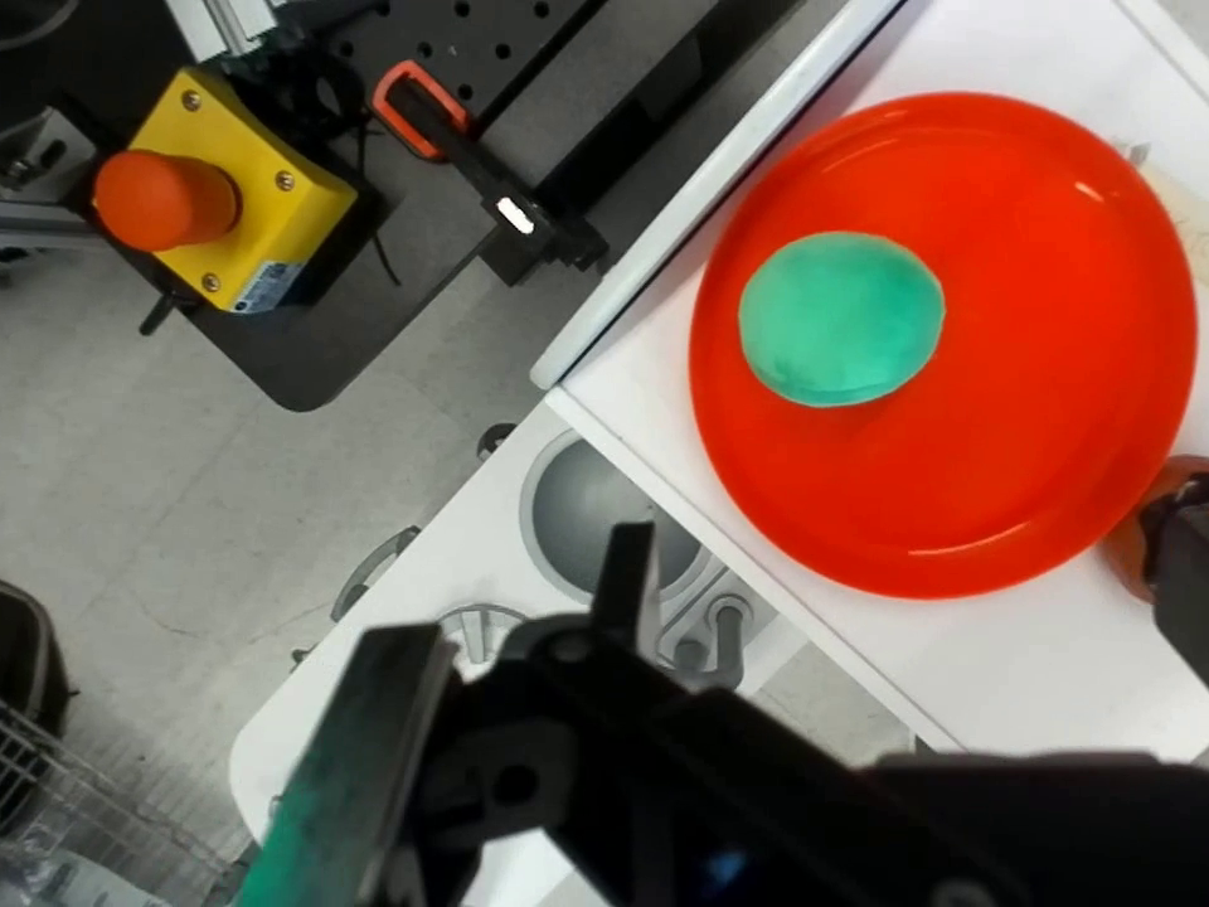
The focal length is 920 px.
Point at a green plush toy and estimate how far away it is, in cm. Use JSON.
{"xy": [843, 319], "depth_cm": 29.2}
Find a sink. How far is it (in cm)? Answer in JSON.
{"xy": [578, 499], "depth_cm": 77.7}
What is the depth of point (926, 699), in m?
0.385
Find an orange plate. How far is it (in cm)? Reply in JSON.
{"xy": [1025, 392], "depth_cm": 35.2}
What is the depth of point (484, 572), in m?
0.765
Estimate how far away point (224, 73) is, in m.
0.404
